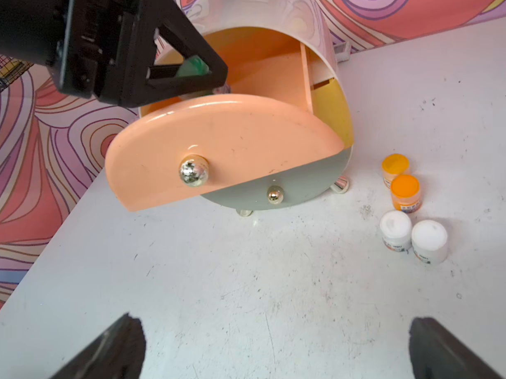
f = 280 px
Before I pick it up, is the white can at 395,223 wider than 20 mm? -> Yes
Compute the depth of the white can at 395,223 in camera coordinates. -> Estimated at 30.6 cm.
